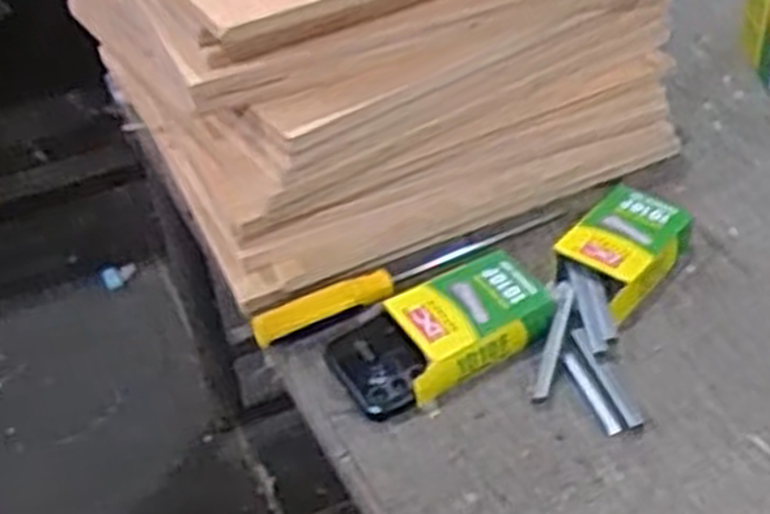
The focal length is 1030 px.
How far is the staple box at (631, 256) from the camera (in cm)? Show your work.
Endpoints: (692, 216), (607, 302)
Physical span ≈ 10.1 cm
Apparent span = √((692 − 607)² + (302 − 216)²) = 121 px
Depth = focal length × physical span / apparent span = 1030 × 10.1 / 121 = 86.0 cm
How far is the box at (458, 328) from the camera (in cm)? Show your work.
Endpoints: (411, 382), (554, 309)
Physical span ≈ 12.3 cm
Apparent span = √((554 − 411)² + (382 − 309)²) = 161 px
Depth = focal length × physical span / apparent span = 1030 × 12.3 / 161 = 78.7 cm
